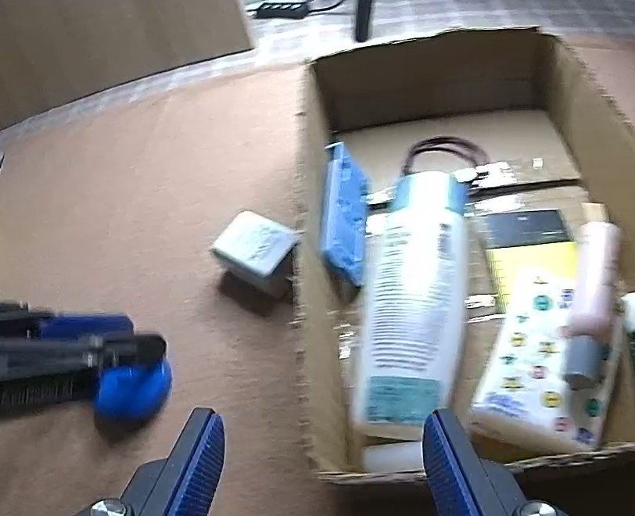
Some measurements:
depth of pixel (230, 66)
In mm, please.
Pixel (230, 66) sits about 457 mm away.

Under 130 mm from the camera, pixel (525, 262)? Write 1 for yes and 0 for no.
0

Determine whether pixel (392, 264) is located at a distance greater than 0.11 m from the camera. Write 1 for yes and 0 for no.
1

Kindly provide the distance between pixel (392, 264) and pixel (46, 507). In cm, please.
That's roughly 24.2 cm.

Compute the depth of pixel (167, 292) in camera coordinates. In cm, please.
The camera is 29.6 cm from pixel (167, 292).

